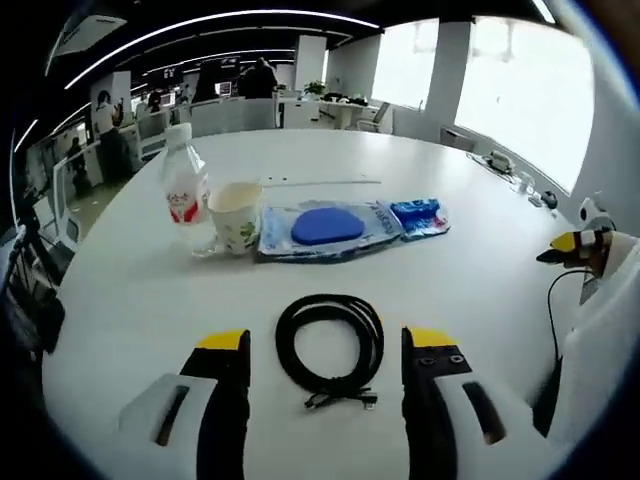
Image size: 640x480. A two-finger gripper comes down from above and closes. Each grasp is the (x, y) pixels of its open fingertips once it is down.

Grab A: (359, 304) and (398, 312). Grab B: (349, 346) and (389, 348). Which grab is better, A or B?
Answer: B

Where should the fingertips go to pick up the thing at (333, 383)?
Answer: [[345, 352], [389, 363]]

